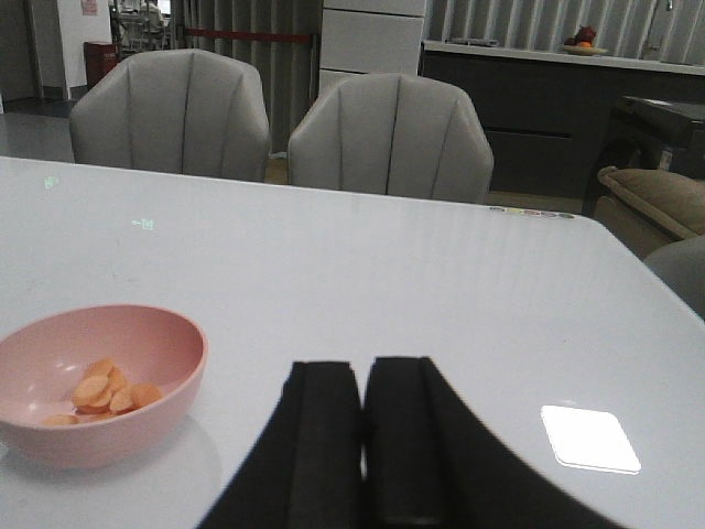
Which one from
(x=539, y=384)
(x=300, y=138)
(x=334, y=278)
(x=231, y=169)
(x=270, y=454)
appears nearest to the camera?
(x=270, y=454)

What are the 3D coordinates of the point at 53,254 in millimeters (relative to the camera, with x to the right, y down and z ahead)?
(-329, 2, 608)

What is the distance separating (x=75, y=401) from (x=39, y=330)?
56 millimetres

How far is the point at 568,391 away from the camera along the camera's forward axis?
0.45 metres

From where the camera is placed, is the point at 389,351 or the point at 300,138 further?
the point at 300,138

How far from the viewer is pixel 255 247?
0.67m

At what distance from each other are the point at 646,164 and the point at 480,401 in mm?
1623

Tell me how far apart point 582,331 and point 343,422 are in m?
0.51

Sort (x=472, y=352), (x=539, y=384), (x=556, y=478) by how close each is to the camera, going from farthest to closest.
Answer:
(x=472, y=352), (x=539, y=384), (x=556, y=478)

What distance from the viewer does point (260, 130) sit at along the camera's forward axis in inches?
50.17

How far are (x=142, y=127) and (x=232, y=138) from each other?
0.803 feet

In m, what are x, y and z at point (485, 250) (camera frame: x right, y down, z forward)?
(0.180, -0.002, 0.722)

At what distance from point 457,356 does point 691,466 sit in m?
0.18

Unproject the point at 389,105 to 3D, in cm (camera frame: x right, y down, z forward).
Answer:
(9.8, -35.9, 132.9)

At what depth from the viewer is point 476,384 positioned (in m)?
0.45

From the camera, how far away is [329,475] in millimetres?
82

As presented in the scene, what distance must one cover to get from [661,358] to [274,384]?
36.0 centimetres

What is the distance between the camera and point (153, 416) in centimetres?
30.9

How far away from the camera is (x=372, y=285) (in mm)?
599

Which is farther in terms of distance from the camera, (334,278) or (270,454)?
(334,278)

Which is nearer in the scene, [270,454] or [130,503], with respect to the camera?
[270,454]

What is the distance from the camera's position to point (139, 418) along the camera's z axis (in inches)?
11.89

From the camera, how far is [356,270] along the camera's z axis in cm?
63.5
